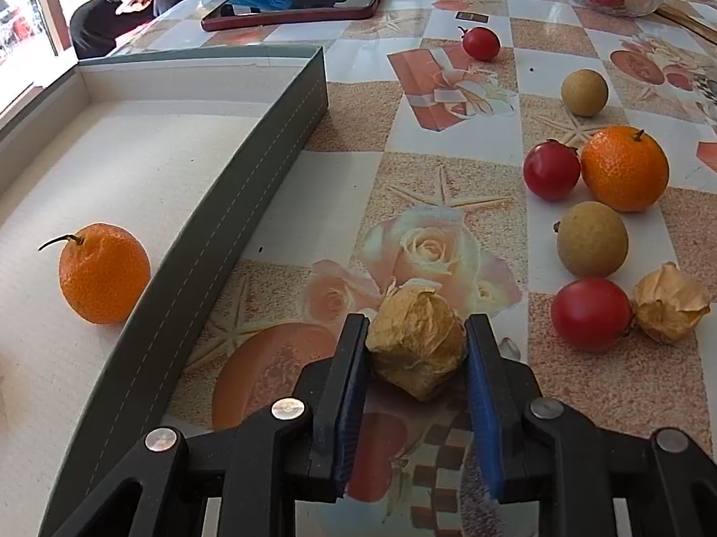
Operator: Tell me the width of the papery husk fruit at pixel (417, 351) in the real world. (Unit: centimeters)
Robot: I'd estimate 3 centimeters.
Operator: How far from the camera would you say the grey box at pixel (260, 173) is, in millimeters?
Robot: Approximately 156 millimeters.
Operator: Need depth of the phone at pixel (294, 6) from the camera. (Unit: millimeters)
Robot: 325 millimeters or so.
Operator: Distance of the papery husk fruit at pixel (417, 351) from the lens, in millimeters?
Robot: The depth is 102 millimeters.
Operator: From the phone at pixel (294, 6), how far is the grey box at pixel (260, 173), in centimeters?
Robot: 24 centimeters
